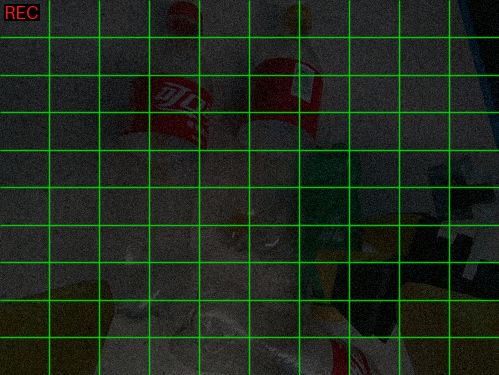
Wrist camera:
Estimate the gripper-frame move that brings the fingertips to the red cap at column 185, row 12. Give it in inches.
Left: 2.2 inches, up: 3.5 inches, forward: 8.4 inches.
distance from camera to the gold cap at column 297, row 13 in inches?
12.0 inches.
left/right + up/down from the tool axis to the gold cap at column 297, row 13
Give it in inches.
Right: 1.7 inches, up: 3.6 inches.
